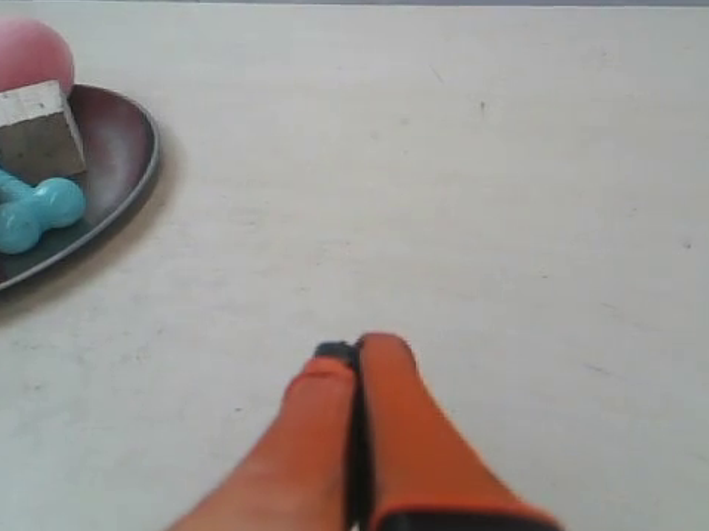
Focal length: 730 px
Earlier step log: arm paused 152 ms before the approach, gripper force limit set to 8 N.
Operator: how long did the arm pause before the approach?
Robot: 152 ms.
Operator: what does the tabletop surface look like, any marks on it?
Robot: It's pale with scattered small dark specks and scuffs.
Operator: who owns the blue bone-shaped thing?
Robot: Can't tell from the photo.
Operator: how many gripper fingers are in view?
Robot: Two.
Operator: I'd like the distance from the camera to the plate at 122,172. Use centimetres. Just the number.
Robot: 50.8
